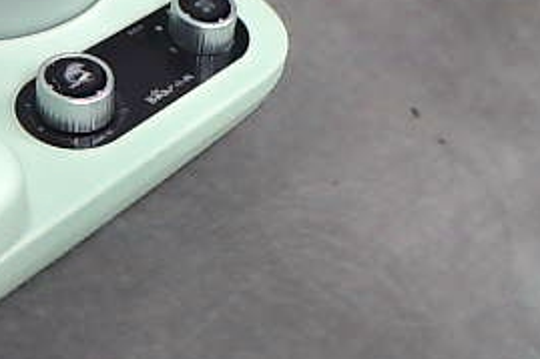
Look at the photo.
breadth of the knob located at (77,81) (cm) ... 3.2
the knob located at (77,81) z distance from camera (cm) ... 40.5
